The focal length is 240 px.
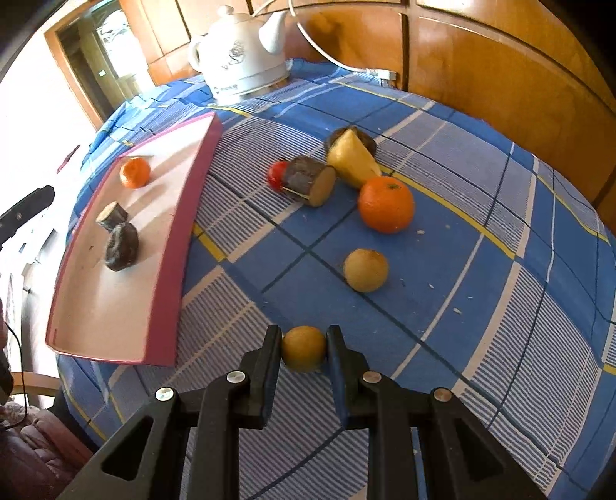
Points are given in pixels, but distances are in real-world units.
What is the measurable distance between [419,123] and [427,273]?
204 millimetres

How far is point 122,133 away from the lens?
46.5cm

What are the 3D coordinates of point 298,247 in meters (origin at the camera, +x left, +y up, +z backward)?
(0.003, 0.015, -0.164)

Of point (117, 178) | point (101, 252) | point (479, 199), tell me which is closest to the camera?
point (479, 199)

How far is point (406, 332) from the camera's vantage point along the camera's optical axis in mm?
127

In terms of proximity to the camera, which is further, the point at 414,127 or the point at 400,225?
the point at 414,127

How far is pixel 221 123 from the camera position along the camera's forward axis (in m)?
0.279

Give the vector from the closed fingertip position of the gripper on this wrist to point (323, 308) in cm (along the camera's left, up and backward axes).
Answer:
(-1.2, 1.2, -1.2)

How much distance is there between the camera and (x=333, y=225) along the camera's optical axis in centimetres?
16.9

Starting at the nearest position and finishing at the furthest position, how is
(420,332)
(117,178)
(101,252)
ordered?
1. (420,332)
2. (101,252)
3. (117,178)

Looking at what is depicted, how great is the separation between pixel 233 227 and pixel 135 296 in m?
0.102

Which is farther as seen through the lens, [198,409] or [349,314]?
[349,314]

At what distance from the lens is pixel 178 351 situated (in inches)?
5.37

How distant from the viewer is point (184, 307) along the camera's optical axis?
0.152 meters

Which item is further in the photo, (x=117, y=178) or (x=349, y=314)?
(x=117, y=178)

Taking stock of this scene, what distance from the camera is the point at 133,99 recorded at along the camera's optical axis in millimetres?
570

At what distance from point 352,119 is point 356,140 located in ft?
0.365

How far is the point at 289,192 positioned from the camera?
16.7cm

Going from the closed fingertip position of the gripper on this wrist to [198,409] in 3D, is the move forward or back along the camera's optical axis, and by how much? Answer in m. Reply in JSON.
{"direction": "back", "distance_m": 0.065}

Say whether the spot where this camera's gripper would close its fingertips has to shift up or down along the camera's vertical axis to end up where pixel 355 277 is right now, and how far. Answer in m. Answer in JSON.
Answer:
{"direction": "up", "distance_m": 0.031}

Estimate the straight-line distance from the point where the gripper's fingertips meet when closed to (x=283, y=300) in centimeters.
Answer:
2.8

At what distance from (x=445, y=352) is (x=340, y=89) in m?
0.363

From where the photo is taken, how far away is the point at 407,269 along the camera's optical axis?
14.6 cm

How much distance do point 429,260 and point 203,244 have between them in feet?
0.554

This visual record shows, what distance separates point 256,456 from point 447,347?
0.424 ft

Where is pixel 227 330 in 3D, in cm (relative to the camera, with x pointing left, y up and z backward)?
(4.8, -4.0, -14.1)

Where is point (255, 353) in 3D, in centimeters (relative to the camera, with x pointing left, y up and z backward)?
(2.0, -3.6, -9.5)
